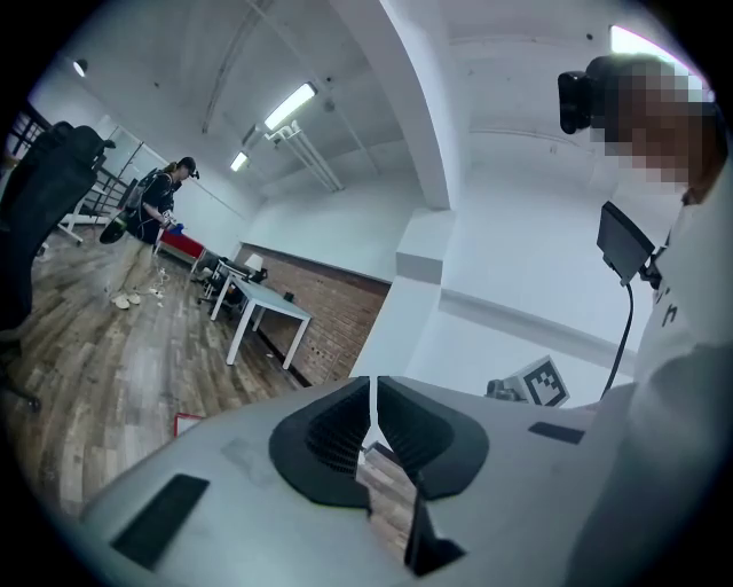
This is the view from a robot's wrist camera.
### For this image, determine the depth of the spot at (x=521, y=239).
116.1 centimeters.

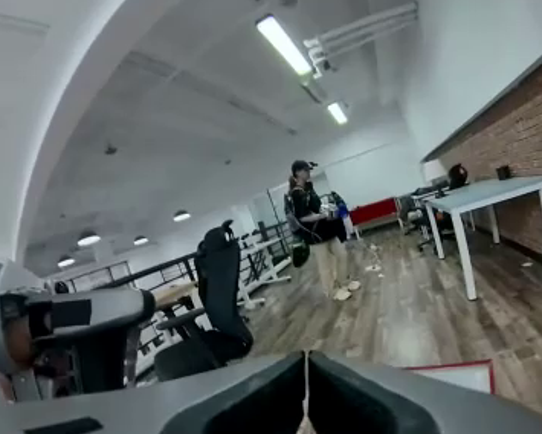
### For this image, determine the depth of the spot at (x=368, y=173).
555.0 centimeters.

